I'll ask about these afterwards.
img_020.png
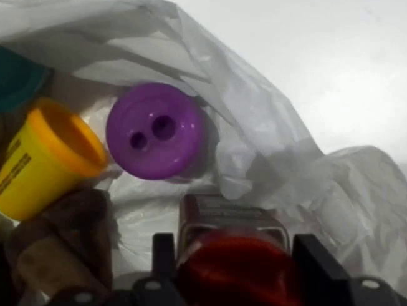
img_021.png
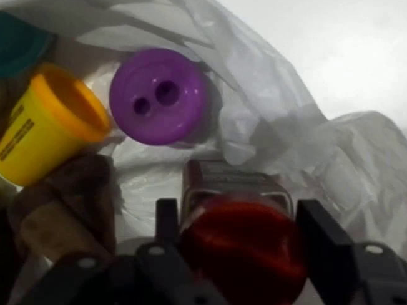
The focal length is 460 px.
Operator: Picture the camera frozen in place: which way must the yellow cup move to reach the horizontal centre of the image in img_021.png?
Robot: Right.
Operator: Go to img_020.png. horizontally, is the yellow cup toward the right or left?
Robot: Left.
